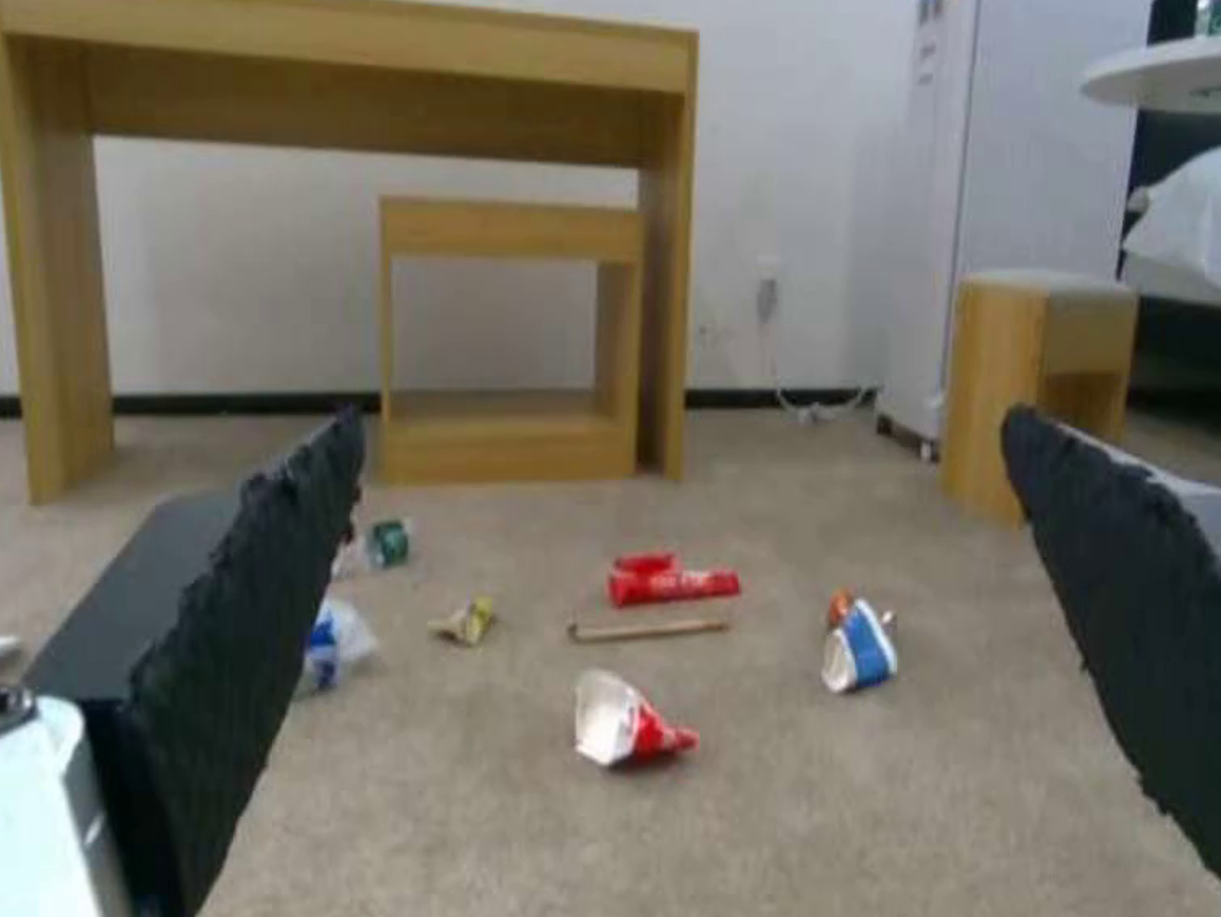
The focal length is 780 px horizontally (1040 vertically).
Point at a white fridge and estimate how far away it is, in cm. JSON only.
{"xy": [1012, 179], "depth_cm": 206.1}
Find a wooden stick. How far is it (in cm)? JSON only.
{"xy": [582, 632], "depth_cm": 118.5}
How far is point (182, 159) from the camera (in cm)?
209.0
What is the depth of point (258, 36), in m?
1.526
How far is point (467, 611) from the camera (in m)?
1.184
